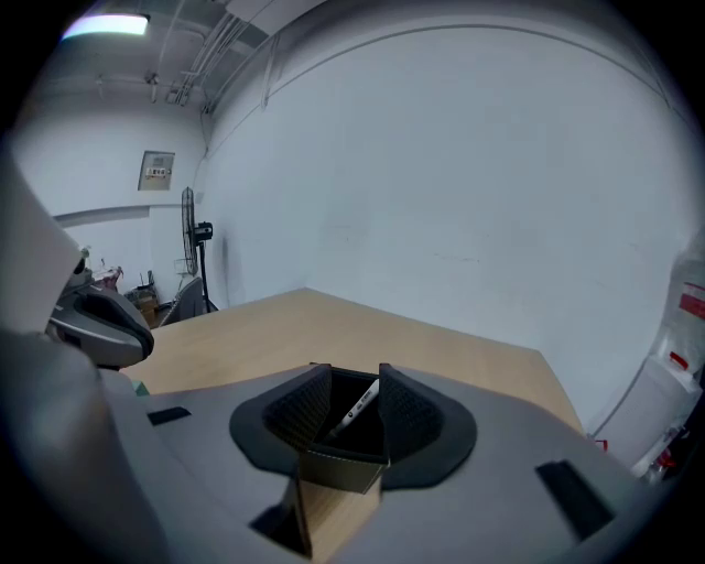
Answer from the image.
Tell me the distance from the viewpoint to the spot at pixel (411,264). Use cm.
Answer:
~53.3cm
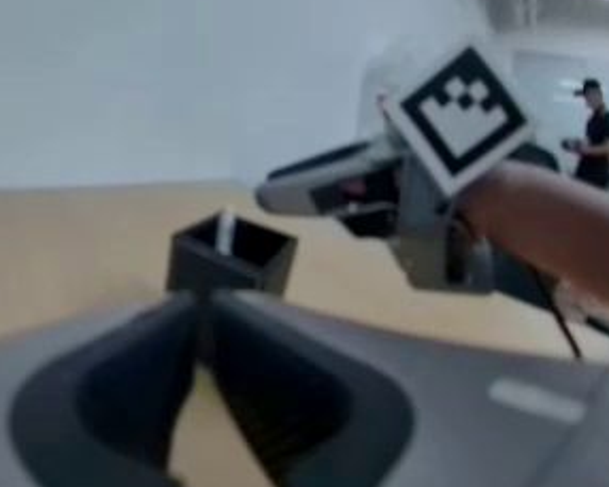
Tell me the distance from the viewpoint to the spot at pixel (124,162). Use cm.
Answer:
~61.0cm
